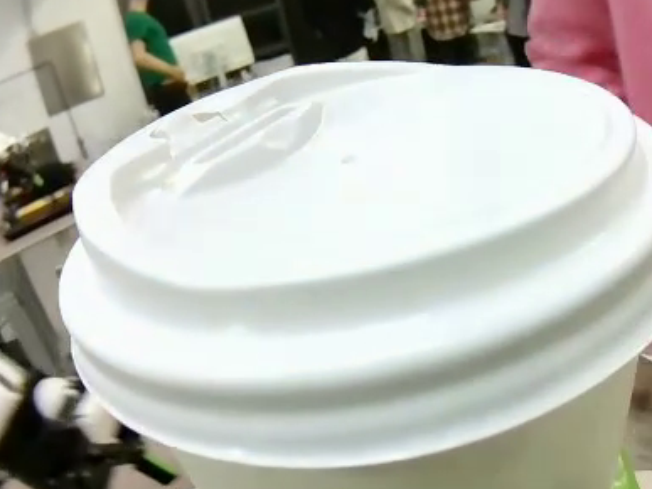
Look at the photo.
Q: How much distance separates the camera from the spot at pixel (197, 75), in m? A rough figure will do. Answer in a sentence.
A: Looking through the camera, the spot at pixel (197, 75) is about 4.81 m away.
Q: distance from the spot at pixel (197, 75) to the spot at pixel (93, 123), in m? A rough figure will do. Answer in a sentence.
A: The segment joining the spot at pixel (197, 75) and the spot at pixel (93, 123) has a length of 1.62 m.
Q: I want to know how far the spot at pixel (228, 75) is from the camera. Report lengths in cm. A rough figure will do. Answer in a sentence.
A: From the viewpoint of this photo, the spot at pixel (228, 75) is 507 cm away.
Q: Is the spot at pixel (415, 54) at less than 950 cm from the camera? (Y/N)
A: Y
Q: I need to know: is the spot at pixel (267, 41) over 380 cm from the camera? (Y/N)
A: Y
